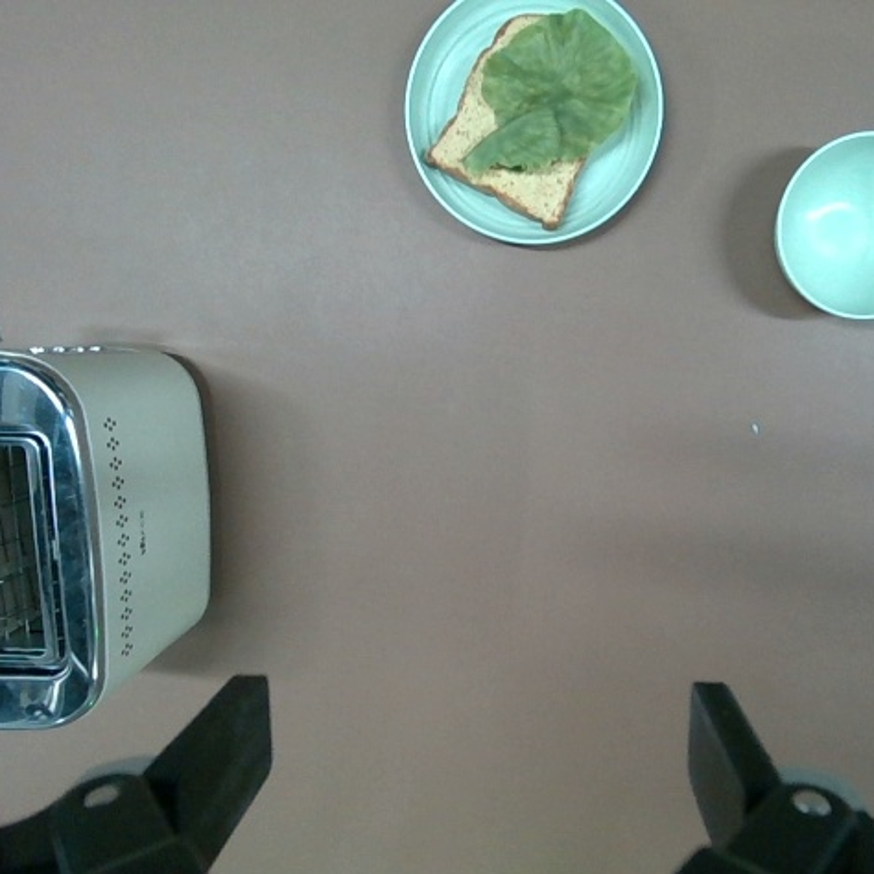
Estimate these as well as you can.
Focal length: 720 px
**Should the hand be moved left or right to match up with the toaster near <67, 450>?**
Left.

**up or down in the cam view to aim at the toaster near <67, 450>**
Up.

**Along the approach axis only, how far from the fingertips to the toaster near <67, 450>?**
~0.287 m.

